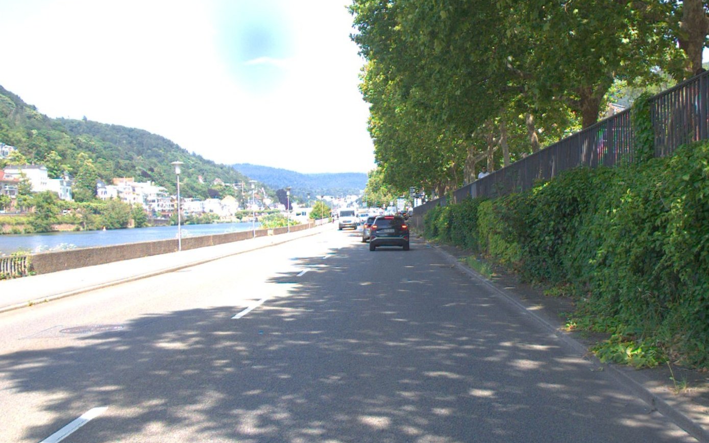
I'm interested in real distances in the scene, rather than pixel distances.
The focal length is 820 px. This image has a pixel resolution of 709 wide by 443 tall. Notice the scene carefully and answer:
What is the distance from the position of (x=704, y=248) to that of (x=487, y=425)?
114 inches

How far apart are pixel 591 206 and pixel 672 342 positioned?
187 inches

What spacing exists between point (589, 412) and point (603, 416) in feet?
0.45

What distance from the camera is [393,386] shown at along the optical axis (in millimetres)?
7533

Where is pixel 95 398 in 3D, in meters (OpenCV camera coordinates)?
(-2.17, 1.42, 7.09)

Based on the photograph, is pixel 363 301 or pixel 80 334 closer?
pixel 80 334

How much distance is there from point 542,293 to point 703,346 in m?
7.17

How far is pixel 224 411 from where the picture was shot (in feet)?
21.4

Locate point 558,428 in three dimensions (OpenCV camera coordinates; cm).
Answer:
(149, 144, 593)

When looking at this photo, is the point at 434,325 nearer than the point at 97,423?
No

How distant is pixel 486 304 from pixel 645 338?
215 inches

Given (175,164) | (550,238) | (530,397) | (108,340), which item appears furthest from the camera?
(175,164)

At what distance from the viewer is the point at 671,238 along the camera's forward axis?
7.49 metres

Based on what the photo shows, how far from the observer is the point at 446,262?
28.0 meters

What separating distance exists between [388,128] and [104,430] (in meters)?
59.4

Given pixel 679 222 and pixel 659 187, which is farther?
pixel 659 187

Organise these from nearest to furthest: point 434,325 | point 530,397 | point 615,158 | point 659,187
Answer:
1. point 530,397
2. point 659,187
3. point 434,325
4. point 615,158

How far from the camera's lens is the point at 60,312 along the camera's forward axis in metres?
14.8

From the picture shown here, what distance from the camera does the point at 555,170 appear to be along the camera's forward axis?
1765 cm

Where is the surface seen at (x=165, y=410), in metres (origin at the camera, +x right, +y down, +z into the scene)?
(-1.49, 1.42, 6.61)

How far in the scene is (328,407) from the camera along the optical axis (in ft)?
21.7

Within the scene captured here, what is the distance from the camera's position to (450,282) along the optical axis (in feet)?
62.2

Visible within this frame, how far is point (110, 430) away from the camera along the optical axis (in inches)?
237
